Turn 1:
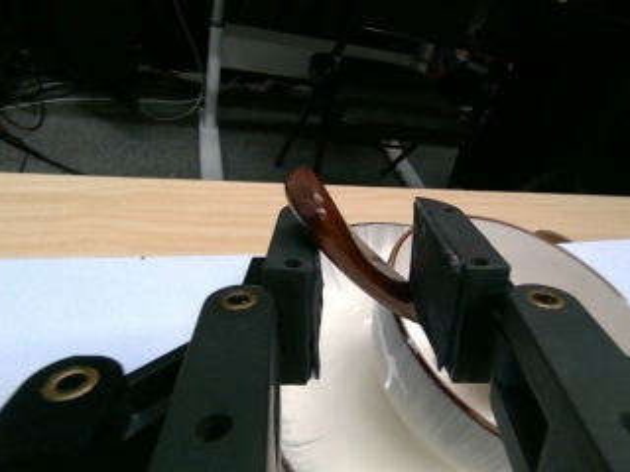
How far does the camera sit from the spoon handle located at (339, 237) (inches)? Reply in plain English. About 3.6 in from the camera.
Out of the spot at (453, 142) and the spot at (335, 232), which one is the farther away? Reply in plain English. Farther: the spot at (453, 142)
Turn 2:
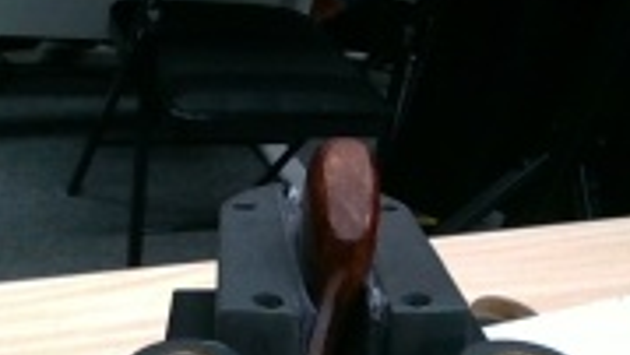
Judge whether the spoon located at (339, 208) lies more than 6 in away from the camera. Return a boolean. false
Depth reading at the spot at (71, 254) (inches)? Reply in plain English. Roughly 53.1 in.
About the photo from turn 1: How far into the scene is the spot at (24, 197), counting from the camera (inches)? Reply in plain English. The spot at (24, 197) sits about 11.1 in away.
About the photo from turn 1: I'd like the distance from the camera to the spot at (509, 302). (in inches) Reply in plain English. About 2.9 in.
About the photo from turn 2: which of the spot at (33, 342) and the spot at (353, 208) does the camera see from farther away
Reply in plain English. I think the spot at (33, 342).
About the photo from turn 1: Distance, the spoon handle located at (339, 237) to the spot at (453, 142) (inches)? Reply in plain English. It comes to 43.0 in.
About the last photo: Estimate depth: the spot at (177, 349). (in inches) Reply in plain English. Its depth is about 3.0 in.
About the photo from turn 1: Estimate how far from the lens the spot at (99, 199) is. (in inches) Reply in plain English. It's roughly 11.6 in from the lens.
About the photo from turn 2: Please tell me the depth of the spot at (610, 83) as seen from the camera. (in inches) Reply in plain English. Around 52.6 in.
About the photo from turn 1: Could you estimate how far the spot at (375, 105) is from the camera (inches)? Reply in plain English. I'd say 40.6 in.
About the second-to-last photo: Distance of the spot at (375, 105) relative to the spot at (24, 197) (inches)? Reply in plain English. Just about 34.3 in.
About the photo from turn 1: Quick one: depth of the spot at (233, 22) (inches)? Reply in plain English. Close to 54.2 in.
